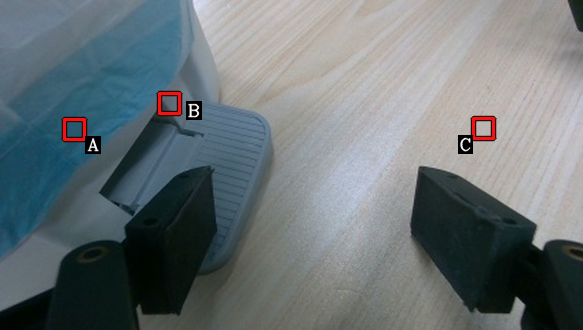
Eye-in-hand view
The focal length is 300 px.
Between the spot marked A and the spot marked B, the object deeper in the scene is the spot marked B.
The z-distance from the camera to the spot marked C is 12.6 centimetres.
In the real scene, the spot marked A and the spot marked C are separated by 14.4 centimetres, point to point.
